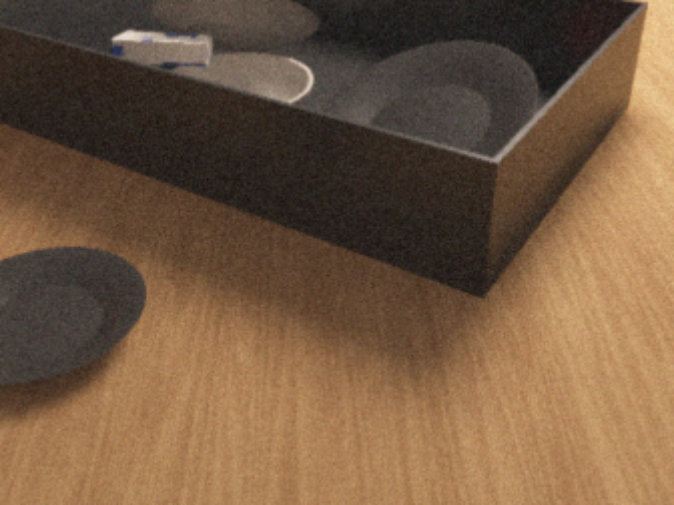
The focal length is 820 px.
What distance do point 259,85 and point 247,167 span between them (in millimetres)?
247

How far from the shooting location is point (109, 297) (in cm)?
62.8

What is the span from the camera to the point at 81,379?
568mm

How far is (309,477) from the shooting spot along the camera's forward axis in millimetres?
502

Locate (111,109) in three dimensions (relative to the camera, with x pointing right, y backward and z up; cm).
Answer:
(-21.7, -76.9, 13.8)

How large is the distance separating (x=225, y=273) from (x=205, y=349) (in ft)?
0.29

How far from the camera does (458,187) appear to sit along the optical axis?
0.59 meters

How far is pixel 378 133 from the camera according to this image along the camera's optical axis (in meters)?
0.61

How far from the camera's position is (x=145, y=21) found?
1050 mm

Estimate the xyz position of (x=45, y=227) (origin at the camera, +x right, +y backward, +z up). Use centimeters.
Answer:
(-25.9, -71.9, 2.2)

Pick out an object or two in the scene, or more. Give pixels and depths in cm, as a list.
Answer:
- plate (235, 19): 86.5 cm

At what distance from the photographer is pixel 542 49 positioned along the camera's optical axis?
3.028ft

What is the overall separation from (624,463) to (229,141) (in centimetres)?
39.6

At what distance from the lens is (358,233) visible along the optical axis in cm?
67.3
